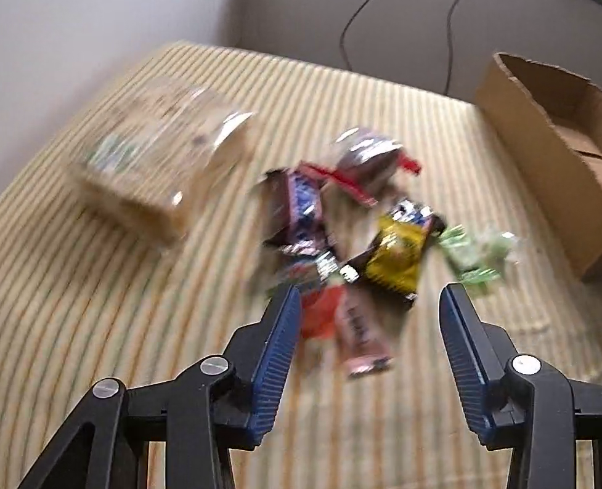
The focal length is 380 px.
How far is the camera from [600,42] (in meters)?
0.472

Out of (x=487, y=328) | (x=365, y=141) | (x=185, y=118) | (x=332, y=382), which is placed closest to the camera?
(x=487, y=328)

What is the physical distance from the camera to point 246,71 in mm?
333

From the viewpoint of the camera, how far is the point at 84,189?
189mm

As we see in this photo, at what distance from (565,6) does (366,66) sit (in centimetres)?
40.0

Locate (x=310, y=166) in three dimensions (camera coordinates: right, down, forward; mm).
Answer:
(6, -47, 229)

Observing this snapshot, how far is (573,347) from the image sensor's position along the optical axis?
181mm

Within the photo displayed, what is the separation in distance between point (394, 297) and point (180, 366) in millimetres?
115

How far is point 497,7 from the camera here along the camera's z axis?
49.3cm

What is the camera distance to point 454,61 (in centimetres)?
59.6

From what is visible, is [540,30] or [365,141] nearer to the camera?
[365,141]

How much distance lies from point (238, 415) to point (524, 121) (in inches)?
12.53

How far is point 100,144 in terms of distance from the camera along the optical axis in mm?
192

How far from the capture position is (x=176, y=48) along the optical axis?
13.69 inches

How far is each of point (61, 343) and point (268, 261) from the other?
0.399 ft

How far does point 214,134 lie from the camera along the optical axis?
0.712ft

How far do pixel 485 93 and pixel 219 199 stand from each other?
0.293m

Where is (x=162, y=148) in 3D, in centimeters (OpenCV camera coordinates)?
(-8.0, -5.2, 20.2)

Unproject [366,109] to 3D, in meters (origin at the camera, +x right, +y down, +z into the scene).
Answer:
(0.056, -0.119, 0.318)

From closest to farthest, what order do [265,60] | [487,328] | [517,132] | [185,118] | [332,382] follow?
[487,328]
[332,382]
[185,118]
[517,132]
[265,60]

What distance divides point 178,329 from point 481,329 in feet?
0.447

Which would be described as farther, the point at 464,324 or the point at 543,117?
the point at 543,117
